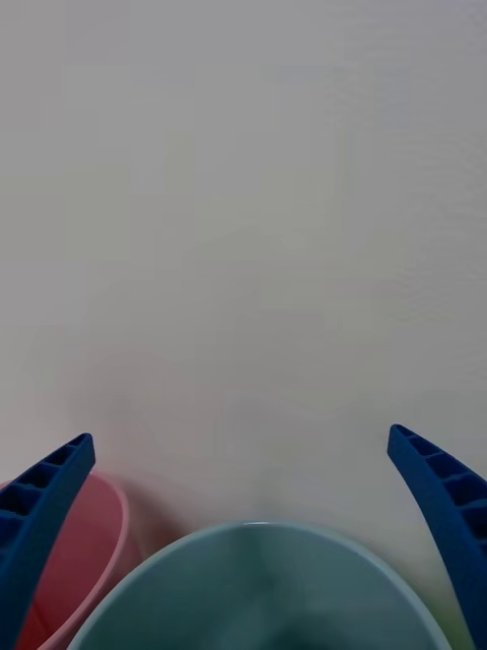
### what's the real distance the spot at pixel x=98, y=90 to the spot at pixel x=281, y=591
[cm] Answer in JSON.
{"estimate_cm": 28.6}

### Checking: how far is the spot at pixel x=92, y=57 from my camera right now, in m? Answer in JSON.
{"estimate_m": 0.191}

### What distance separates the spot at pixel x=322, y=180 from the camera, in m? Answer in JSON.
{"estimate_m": 0.168}

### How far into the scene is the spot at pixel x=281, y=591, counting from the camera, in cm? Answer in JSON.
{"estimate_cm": 22.5}

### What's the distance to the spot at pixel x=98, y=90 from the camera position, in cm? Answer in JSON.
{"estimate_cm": 19.7}

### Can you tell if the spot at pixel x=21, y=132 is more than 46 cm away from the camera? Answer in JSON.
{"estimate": false}

